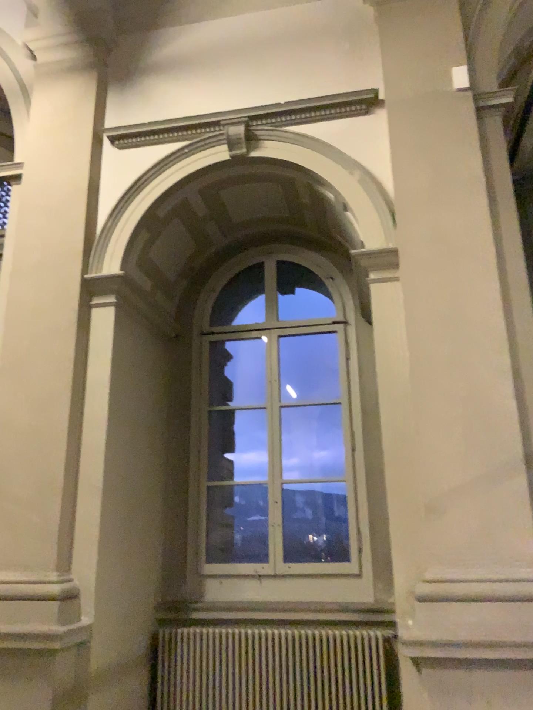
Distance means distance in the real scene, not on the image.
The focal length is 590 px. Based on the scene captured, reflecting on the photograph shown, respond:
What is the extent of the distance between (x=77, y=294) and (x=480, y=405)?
2.63 metres

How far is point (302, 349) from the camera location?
487cm

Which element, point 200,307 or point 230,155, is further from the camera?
point 200,307

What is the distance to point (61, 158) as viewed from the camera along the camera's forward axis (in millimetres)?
4375

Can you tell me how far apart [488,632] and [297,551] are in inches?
73.0

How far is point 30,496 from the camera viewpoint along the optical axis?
3631 millimetres

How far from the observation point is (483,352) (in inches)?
130

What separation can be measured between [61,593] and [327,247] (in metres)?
3.16

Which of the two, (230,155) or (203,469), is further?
(203,469)

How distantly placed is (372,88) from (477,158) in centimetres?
97

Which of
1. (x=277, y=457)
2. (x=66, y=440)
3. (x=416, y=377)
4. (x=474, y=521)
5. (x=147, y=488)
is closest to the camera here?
(x=474, y=521)

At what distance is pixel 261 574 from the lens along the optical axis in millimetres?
4430

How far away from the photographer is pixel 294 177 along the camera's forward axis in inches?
166

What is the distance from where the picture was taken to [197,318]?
497 centimetres

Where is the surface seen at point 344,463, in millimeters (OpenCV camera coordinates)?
(603, 885, 4527)

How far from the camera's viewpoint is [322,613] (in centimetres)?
413

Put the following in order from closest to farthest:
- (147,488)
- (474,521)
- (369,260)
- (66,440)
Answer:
(474,521) → (66,440) → (369,260) → (147,488)

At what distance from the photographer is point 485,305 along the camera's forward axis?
133 inches

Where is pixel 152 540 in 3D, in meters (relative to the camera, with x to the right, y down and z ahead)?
(-0.83, 1.42, 4.36)

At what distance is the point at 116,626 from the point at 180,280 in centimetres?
264

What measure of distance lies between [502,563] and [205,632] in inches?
85.0

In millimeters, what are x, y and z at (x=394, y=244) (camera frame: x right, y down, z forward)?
(800, -642, 3676)

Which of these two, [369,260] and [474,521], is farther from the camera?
[369,260]
